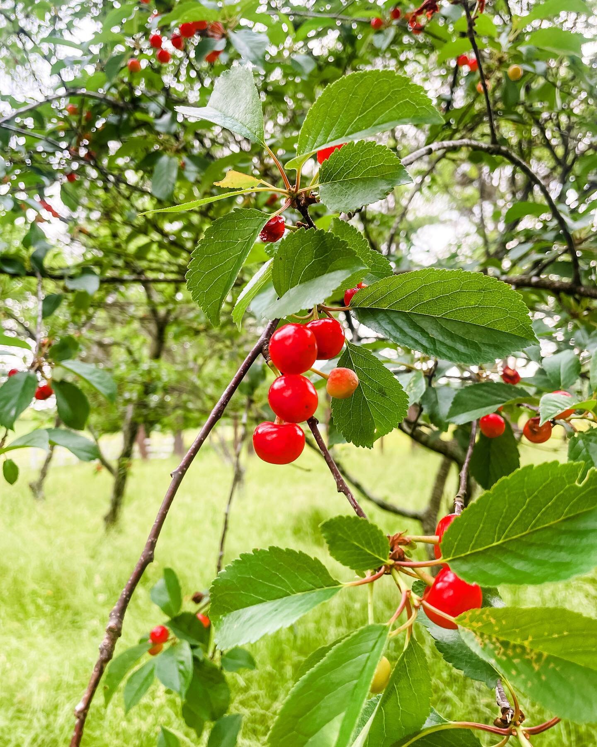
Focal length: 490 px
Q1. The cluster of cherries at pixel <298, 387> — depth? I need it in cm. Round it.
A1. 19 cm

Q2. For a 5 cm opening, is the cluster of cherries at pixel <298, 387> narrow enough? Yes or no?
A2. Yes

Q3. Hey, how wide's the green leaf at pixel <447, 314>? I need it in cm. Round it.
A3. 3 cm

